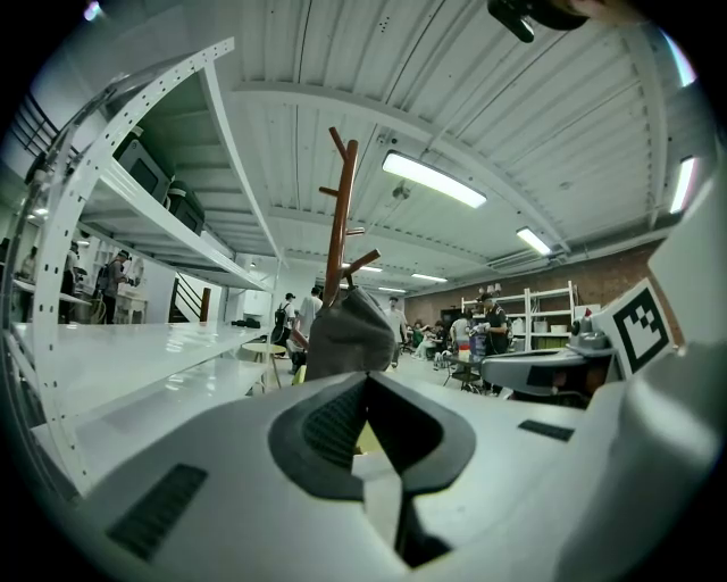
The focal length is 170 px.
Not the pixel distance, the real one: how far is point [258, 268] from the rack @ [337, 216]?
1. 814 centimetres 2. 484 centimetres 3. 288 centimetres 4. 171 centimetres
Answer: 2
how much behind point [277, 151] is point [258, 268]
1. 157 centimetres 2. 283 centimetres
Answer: 2
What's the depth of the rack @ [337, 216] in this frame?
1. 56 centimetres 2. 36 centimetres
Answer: 2
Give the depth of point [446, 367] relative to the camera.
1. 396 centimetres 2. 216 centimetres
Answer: 1
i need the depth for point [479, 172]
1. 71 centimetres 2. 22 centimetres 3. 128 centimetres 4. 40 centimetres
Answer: 3
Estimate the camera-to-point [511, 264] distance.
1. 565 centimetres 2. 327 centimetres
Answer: 2
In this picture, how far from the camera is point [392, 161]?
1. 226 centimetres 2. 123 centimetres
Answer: 2
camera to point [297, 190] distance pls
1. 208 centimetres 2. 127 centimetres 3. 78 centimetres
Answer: 1
